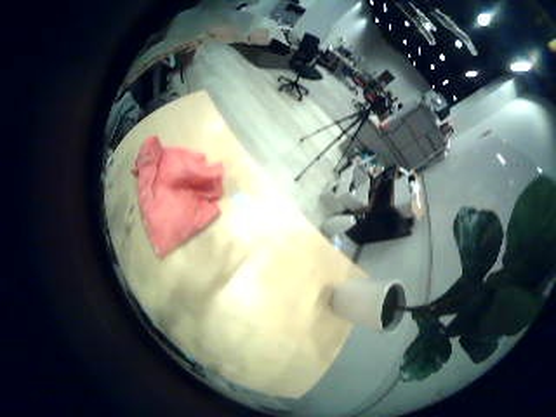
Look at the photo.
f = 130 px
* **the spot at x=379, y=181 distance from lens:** 1.53 m
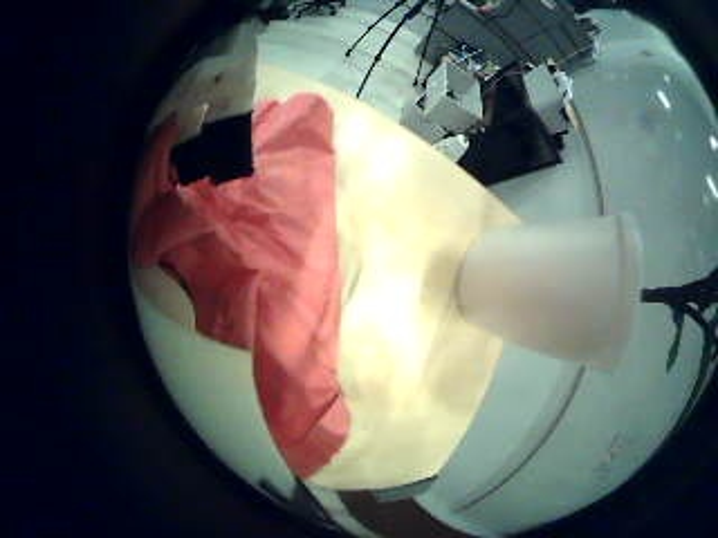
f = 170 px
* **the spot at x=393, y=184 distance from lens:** 0.19 m
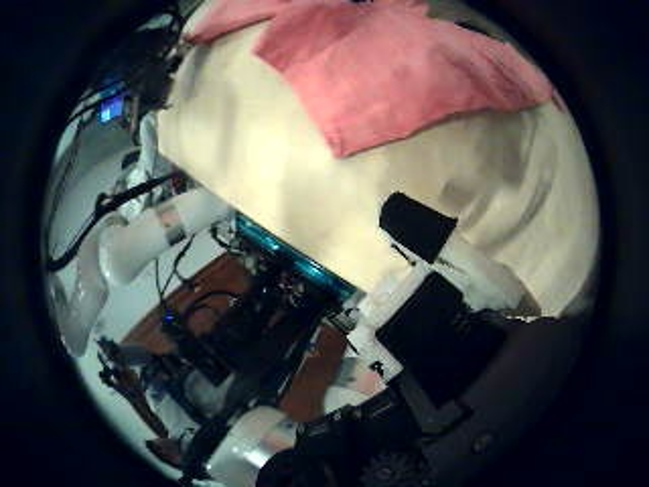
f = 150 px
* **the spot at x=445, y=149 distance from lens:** 0.09 m
